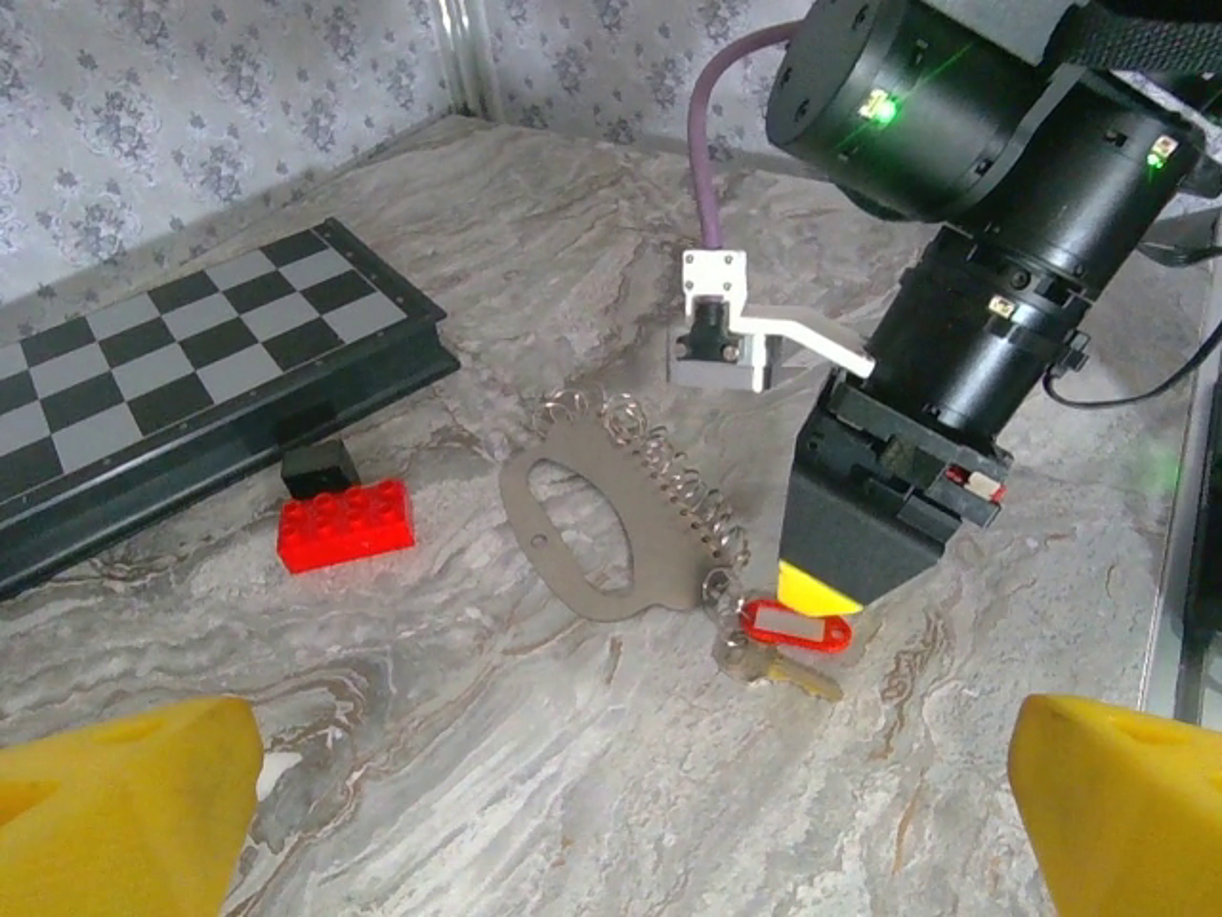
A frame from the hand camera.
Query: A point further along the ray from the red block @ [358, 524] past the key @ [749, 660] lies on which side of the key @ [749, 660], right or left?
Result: right
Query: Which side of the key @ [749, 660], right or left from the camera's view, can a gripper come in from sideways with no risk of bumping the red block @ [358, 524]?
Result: right
